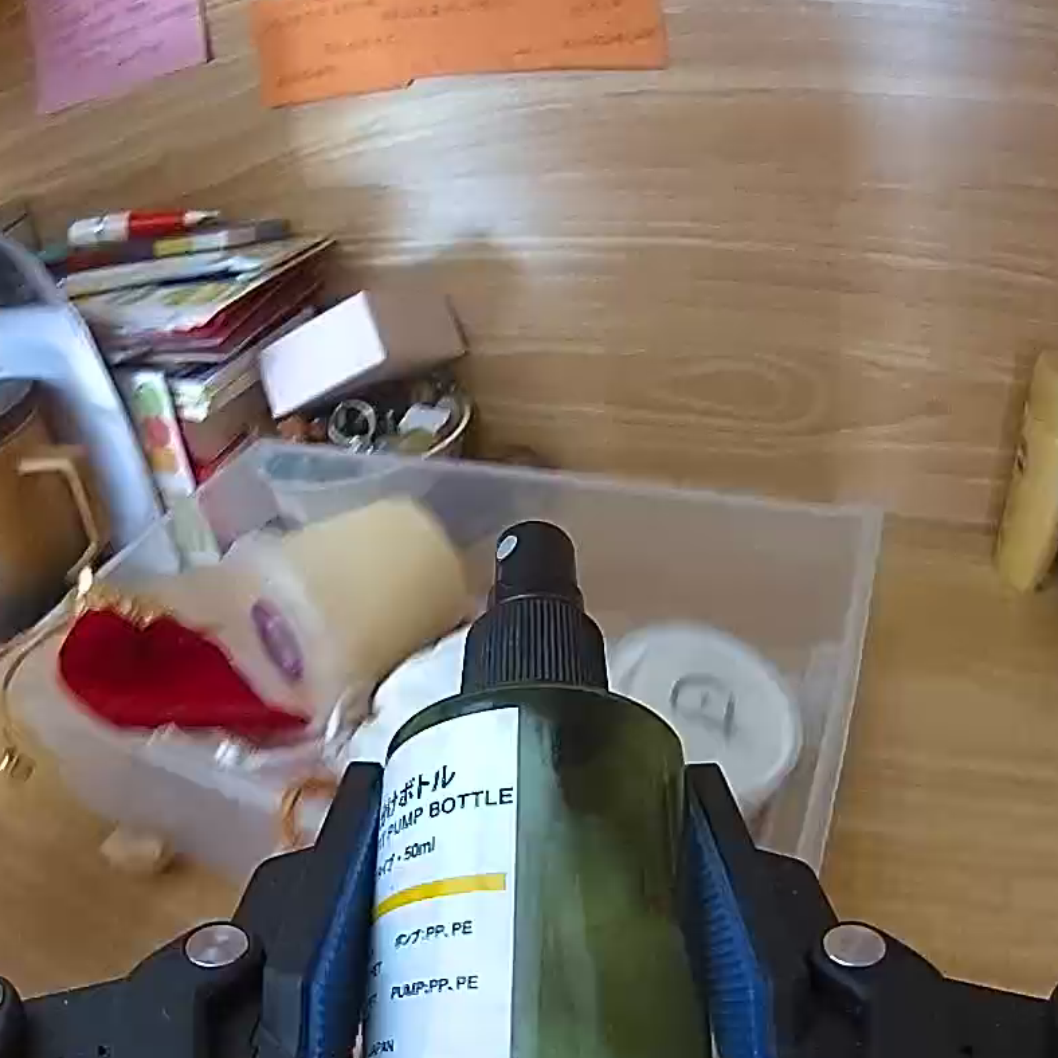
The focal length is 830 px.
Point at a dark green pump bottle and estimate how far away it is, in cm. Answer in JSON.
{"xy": [536, 1004], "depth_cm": 7.5}
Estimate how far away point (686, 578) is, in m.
0.294
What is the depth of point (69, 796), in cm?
28.8
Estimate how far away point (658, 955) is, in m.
0.082
